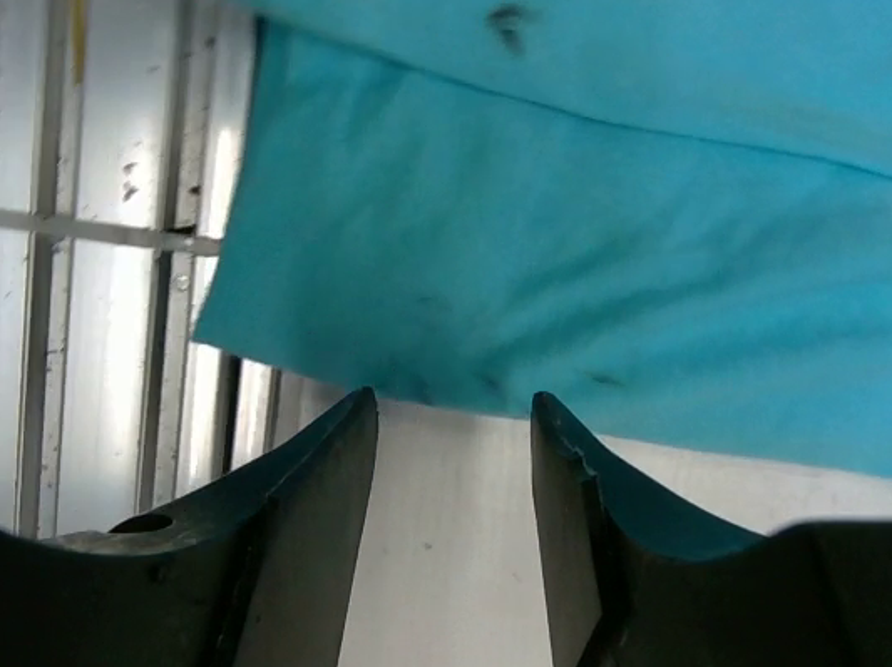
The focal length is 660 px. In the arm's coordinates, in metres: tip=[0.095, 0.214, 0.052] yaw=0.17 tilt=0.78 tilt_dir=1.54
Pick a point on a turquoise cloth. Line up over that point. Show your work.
Turquoise cloth: pixel (676, 178)
Going straight down, the gripper lands at: (437, 385)
Offset right in the image ≈ 0.063 m
Offset up in the image ≈ 0.055 m
Image right, in the arm's axes = (cos(yaw), sin(yaw)) = (cos(0.17), sin(0.17)) = (0.986, 0.169)
Image up, in the arm's axes = (-sin(yaw), cos(yaw)) = (-0.169, 0.986)
Move = offset right * image right + offset up * image up = 0.063 * (0.986, 0.169) + 0.055 * (-0.169, 0.986) = (0.053, 0.065) m
New position = tip + move = (0.095, 0.214) + (0.053, 0.065) = (0.148, 0.279) m
Distance to move = sqrt(0.053^2 + 0.065^2) = 0.084 m
Already lined up (within 0.02 m)? 0.084 >= 0.02, so no
